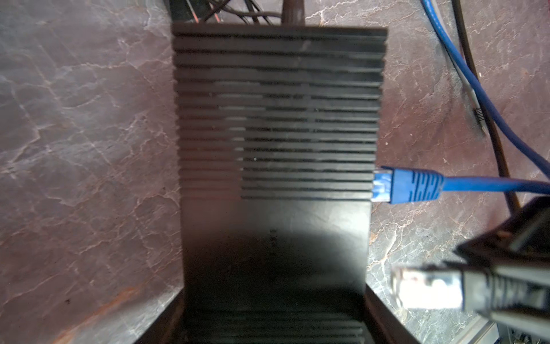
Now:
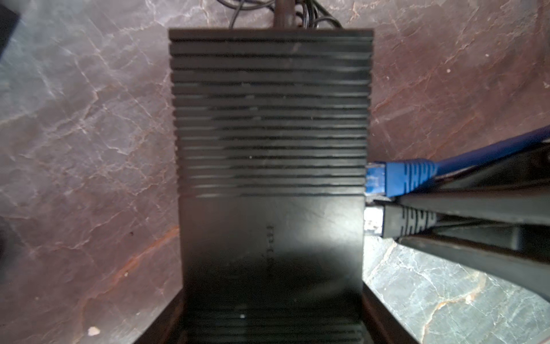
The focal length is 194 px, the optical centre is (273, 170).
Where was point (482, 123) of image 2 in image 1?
hidden
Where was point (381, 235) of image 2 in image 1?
moved
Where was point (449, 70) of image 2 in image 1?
[387, 143]
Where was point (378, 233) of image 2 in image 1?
moved
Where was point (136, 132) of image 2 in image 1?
[89, 180]
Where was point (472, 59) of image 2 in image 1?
[402, 136]
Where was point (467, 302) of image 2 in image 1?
hidden
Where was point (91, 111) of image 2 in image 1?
[27, 153]
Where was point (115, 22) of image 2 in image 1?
[76, 55]
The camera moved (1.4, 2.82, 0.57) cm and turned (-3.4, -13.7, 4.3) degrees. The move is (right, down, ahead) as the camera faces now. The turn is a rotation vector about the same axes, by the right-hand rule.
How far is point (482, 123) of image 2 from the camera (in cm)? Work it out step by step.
Match in image 1: hidden, so can't triangulate
Depth ≈ 15.7 cm
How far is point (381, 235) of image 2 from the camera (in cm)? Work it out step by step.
Match in image 1: it moved, so can't triangulate
Depth ≈ 8.2 cm
